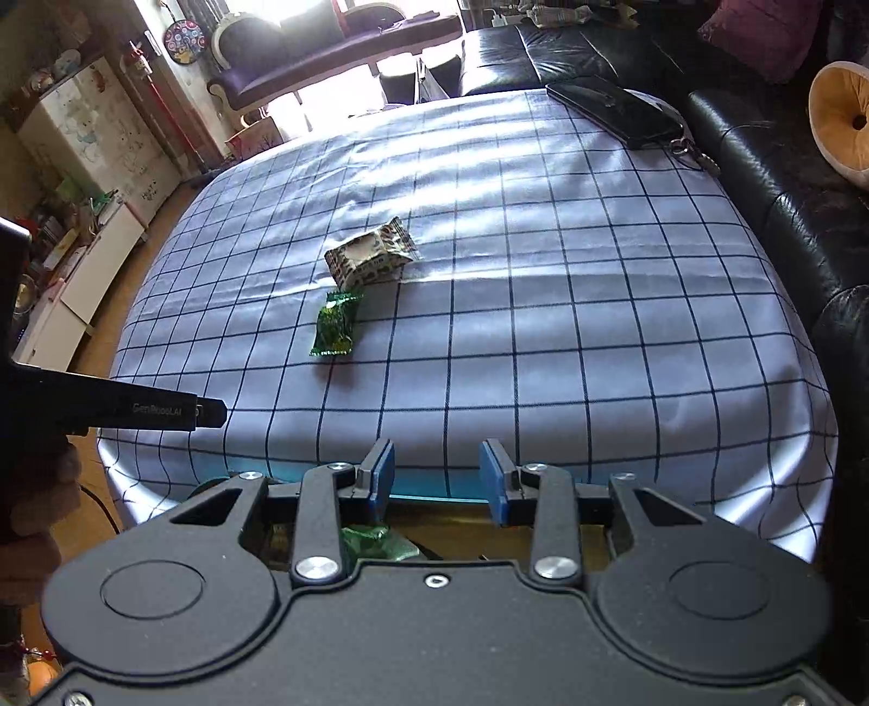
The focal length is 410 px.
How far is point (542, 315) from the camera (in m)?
0.259
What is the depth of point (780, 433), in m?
0.180
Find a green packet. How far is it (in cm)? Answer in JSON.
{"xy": [375, 543], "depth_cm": 21.1}
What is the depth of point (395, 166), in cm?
38.8
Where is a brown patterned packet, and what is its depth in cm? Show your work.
Pixel: (372, 259)
Endpoints: (332, 275), (410, 236)
Apparent span = sqrt((410 - 332)^2 + (275 - 236)^2) = 87 px
Physical span: about 6.9 cm
Depth = focal length * physical span / apparent span = 410 * 6.9 / 87 = 32.5 cm
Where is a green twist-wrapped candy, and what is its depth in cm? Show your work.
Pixel: (335, 325)
Endpoints: (316, 321), (353, 327)
Apparent span = sqrt((353 - 316)^2 + (327 - 321)^2) = 37 px
Physical span: about 2.7 cm
Depth = focal length * physical span / apparent span = 410 * 2.7 / 37 = 29.9 cm
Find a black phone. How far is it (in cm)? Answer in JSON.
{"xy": [614, 111], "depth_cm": 34.5}
